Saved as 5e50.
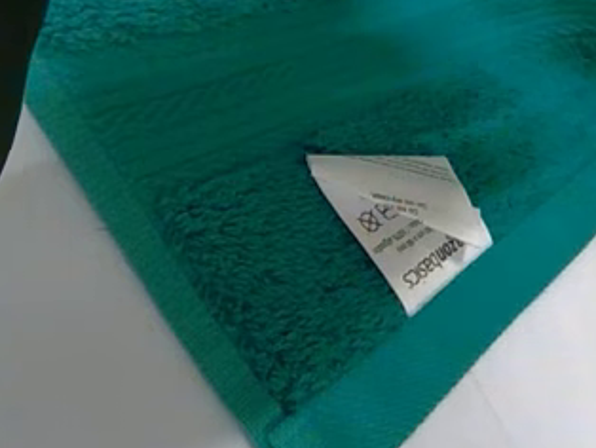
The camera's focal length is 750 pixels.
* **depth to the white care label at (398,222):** 193 mm
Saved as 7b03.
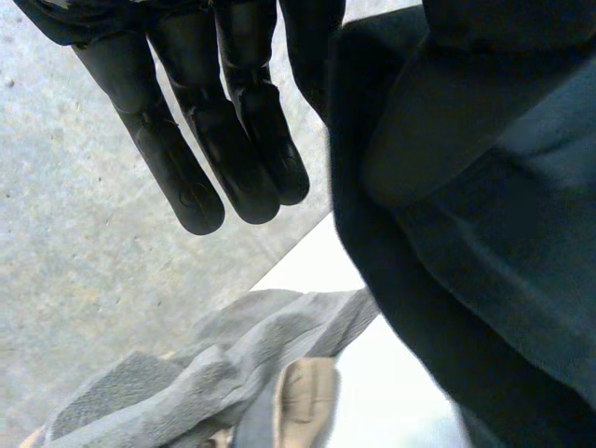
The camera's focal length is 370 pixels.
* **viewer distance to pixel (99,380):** 342 mm
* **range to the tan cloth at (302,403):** 320 mm
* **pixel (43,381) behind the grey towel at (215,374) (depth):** 244 mm
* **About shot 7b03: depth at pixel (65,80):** 550 mm
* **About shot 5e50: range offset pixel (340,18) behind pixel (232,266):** 56 mm
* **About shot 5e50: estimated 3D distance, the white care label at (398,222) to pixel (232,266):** 51 mm
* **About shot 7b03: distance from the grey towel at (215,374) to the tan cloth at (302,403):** 82 mm
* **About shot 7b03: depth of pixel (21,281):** 547 mm
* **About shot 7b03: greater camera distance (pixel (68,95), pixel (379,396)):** pixel (68,95)
